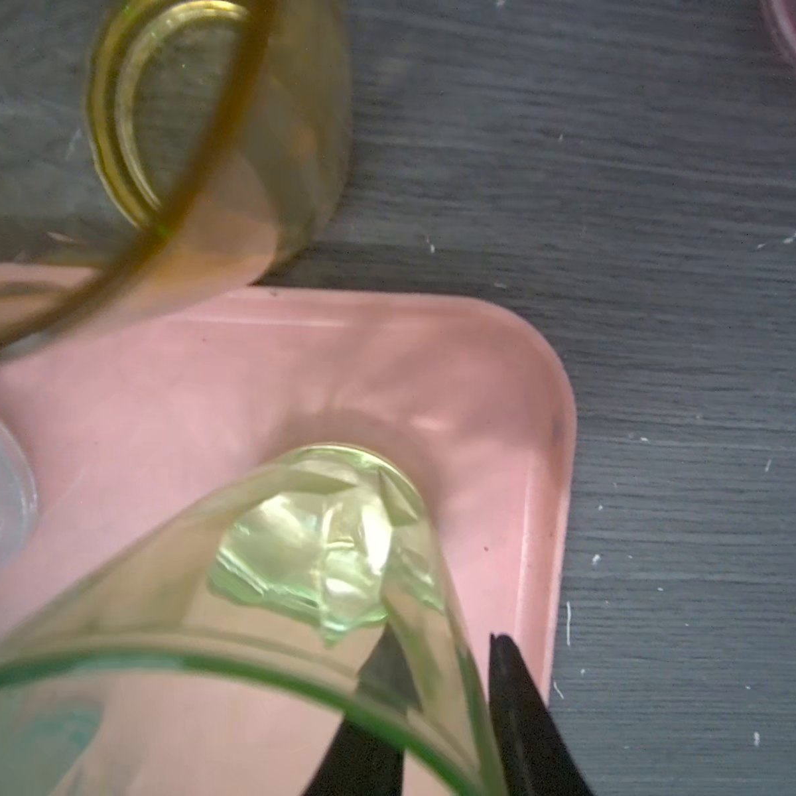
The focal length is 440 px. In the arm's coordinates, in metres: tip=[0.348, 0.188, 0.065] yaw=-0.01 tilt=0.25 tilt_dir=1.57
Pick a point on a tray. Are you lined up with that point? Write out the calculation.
Tray: at (190, 359)
Where the gripper would land: (451, 533)
Error right in the picture ~ -0.074 m
Error up in the picture ~ 0.053 m
Picture right, in the arm's axes = (cos(yaw), sin(yaw)) = (cos(-0.01), sin(-0.01)) = (1.000, -0.010)
Picture up, in the arm's axes = (-sin(yaw), cos(yaw)) = (0.010, 1.000)
Move = error right * picture right + error up * picture up = -0.074 * (1.000, -0.010) + 0.053 * (0.010, 1.000) = (-0.073, 0.054) m
New position = tip + move = (0.348, 0.188) + (-0.073, 0.054) = (0.275, 0.242) m
Distance to move = sqrt((-0.073)**2 + 0.054**2) = 0.091 m
Lined up (within 0.02 m)? 0.091 >= 0.02, so no
